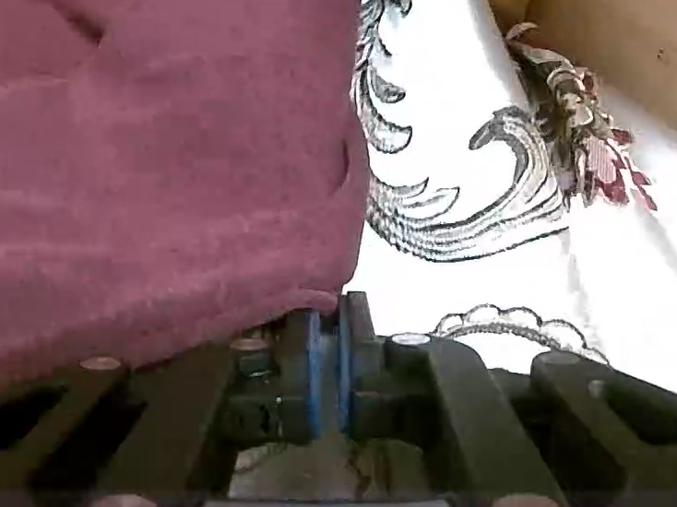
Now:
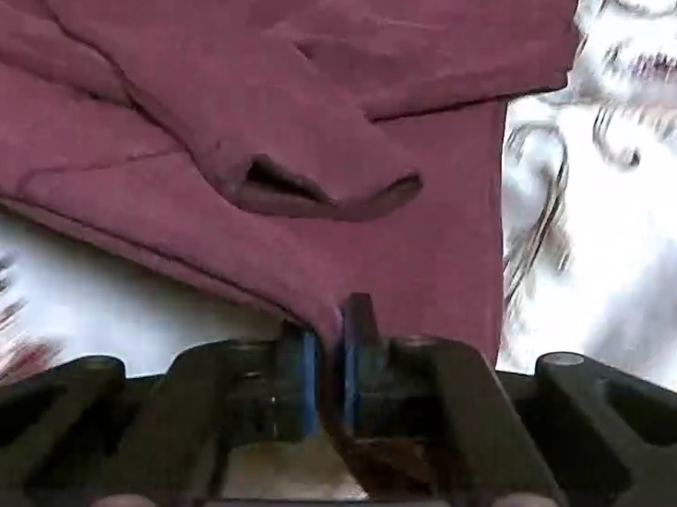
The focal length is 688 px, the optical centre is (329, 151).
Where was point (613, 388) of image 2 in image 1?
on the gripper
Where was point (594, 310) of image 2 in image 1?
out of view
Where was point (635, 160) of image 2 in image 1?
out of view
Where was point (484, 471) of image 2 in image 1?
on the gripper
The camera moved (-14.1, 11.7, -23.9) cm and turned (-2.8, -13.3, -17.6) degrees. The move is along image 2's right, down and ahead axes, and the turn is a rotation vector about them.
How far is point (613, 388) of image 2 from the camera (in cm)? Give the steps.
In image 1: it moves with the camera, so can't triangulate
Depth ~ 8.0 cm
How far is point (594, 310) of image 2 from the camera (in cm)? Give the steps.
In image 1: out of view, so can't triangulate
Depth ~ 26.7 cm
